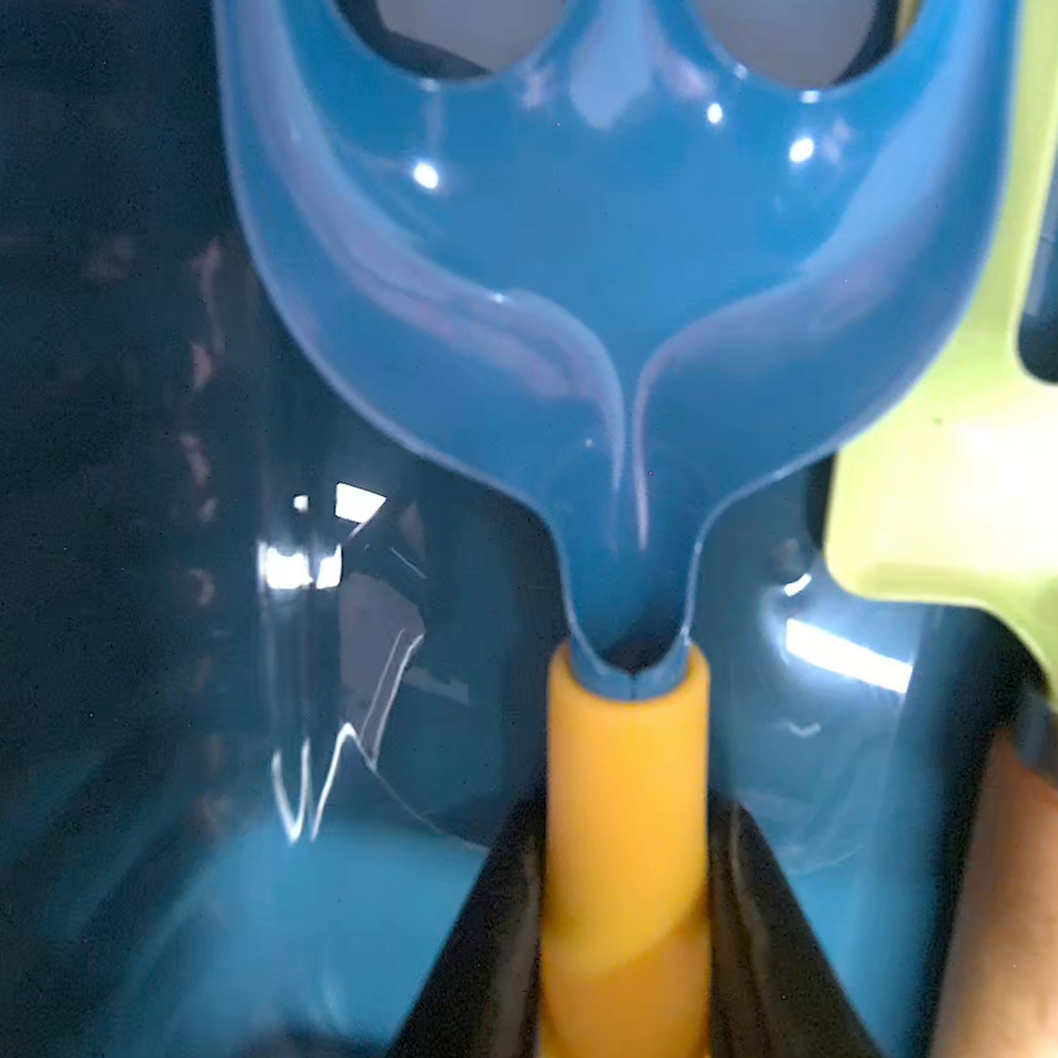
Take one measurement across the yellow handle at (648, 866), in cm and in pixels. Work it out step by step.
Actual size ≈ 1.8 cm
Opposite edges: (545, 865), (707, 867)
Size in the image = √((707 - 545)² + (867 - 865)²) = 162 px
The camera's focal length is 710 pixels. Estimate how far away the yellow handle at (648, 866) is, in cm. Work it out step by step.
Depth = focal length · actual size / size in the image = 710 · 1.8 / 162 = 7.9 cm
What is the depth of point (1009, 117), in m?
0.07
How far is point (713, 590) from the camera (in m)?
0.10
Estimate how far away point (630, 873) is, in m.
0.08
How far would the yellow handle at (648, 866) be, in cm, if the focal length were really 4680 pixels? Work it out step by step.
Depth = focal length · actual size / size in the image = 4680 · 1.8 / 162 = 52.0 cm
